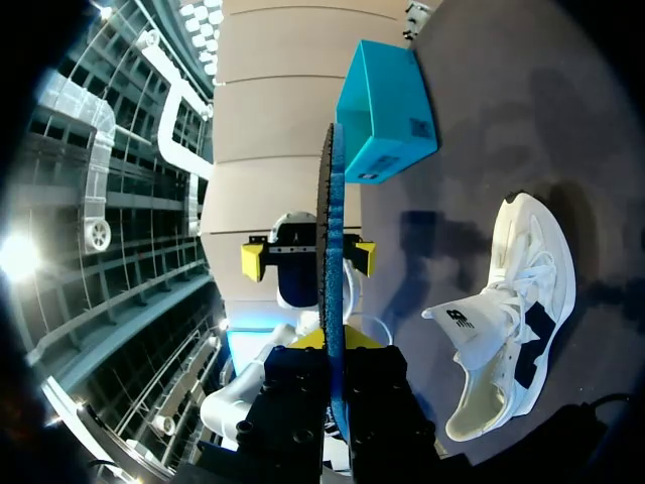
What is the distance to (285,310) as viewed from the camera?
1.95 meters

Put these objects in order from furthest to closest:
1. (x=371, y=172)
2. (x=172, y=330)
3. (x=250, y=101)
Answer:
(x=172, y=330) → (x=250, y=101) → (x=371, y=172)

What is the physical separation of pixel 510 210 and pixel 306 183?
5.522ft

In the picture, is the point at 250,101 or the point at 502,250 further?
the point at 250,101

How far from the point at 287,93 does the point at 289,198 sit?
0.98m

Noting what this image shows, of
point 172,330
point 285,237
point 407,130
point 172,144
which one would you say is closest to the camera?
point 285,237

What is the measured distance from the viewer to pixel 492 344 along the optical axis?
0.396 feet

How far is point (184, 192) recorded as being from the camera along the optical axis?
16.784 ft

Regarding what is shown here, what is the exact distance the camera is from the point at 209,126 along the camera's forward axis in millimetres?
4902

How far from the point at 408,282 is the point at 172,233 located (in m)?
6.75

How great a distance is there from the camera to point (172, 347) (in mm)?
3895

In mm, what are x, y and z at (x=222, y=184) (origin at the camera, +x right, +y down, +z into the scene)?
(-995, -558, 1599)

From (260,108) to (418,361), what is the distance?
2.04m

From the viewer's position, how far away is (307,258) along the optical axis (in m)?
0.25

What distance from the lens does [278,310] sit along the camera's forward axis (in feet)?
6.34

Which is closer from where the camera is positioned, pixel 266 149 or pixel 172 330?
pixel 266 149

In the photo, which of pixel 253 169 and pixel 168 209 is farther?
pixel 168 209

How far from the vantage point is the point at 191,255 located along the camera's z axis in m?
5.93

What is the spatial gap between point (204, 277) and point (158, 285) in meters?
1.71

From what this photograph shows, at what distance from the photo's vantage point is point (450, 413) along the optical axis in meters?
0.29

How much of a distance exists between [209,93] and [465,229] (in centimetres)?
729.0

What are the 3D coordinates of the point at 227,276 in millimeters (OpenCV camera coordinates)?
(-986, 259, 1728)

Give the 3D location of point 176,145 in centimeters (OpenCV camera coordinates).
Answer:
(-403.8, -259.1, 376.9)
